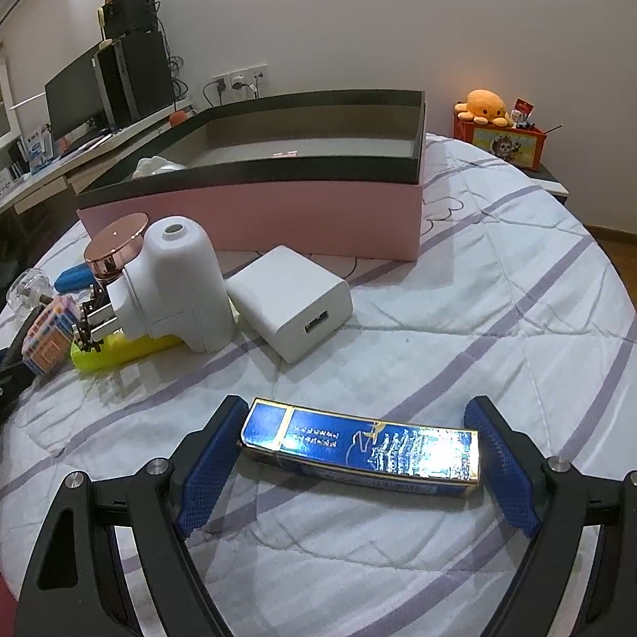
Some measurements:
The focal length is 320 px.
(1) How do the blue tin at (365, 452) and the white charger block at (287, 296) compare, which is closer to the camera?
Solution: the blue tin
